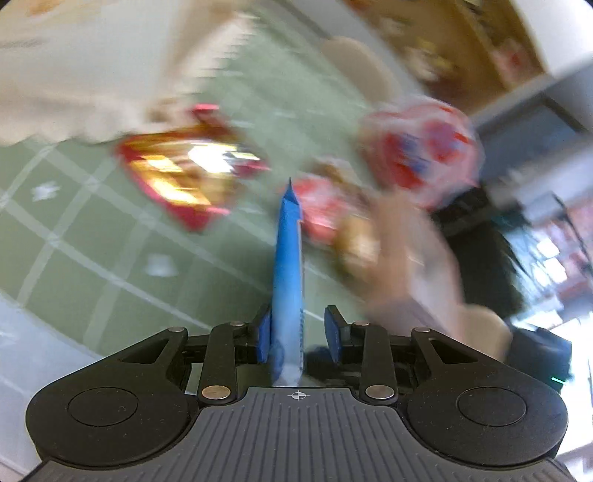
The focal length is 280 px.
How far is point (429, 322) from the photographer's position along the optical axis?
1.010 ft

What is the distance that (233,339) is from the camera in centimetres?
8.9

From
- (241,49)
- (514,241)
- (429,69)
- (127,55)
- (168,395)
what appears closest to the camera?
(168,395)

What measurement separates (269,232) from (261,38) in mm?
457

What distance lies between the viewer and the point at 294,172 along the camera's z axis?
0.328m

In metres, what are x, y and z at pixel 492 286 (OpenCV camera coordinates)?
(1.500, 0.323, 1.734)

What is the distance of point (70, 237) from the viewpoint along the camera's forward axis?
0.424 ft

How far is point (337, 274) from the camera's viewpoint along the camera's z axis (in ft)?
1.008

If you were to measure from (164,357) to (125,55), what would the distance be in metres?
0.220

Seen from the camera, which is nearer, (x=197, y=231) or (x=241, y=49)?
(x=197, y=231)

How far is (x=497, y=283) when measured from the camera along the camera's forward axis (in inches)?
67.38

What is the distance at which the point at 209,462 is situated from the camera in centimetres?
3.7

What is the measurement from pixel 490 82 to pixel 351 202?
1668 millimetres

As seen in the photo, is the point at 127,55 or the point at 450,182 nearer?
the point at 127,55

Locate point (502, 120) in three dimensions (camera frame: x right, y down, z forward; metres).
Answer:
(2.370, -1.443, 2.323)

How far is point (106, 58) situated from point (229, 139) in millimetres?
146

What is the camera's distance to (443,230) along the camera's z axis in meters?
2.305

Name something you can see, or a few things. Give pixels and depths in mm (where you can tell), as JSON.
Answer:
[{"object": "blue snack packet", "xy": [288, 260]}, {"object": "green table mat", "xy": [93, 237], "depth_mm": 142}]
